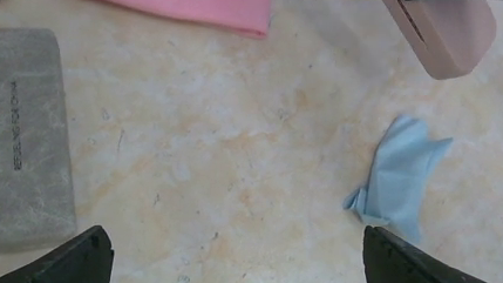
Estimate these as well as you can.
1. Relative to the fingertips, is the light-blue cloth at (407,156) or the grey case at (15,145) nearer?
The grey case
